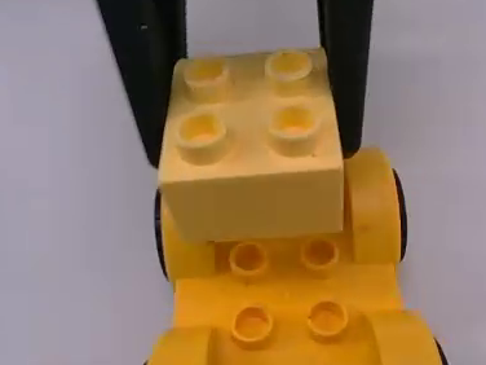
**To pick up the paler yellow block at <252, 157>, how wide is it across?**
~3.2 centimetres

